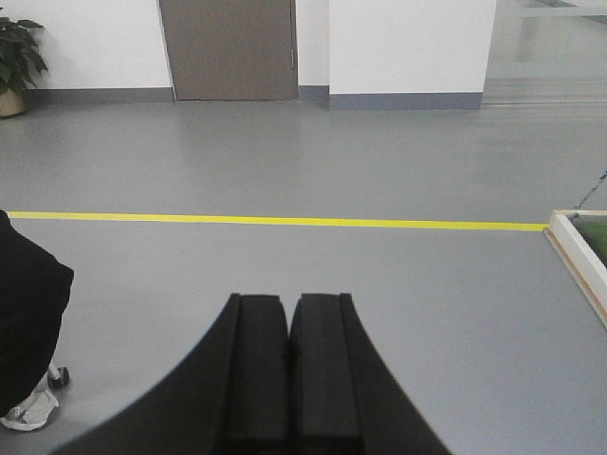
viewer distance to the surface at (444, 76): 2.93 metres
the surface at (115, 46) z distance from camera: 3.34 metres
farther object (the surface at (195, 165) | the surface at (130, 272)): The surface at (195, 165)
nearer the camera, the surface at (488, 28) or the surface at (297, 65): The surface at (488, 28)
